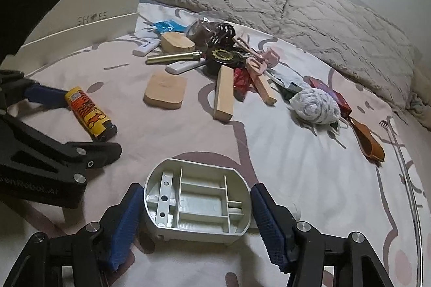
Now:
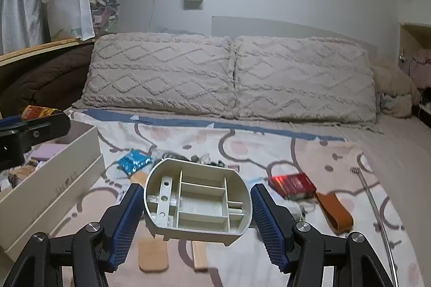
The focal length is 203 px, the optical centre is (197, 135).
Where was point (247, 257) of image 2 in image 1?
[279, 126]
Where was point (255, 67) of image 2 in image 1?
[306, 7]
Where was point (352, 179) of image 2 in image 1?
[381, 130]
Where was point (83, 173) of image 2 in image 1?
[113, 18]
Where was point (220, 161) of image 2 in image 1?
[258, 53]
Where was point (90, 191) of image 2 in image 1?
[112, 40]
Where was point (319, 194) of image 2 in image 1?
[353, 119]
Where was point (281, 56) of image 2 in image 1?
[333, 8]
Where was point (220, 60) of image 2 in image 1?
out of view
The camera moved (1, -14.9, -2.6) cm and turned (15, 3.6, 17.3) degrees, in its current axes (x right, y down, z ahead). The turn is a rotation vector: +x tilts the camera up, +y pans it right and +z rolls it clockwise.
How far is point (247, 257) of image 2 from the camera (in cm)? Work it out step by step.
Match in image 1: (279, 126)
Lens distortion: too large to triangulate
Depth by eye ≈ 24.4 cm
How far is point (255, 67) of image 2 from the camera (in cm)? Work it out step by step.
Match in image 1: (306, 7)
Lens distortion: too large to triangulate
Depth by eye ≈ 76.1 cm
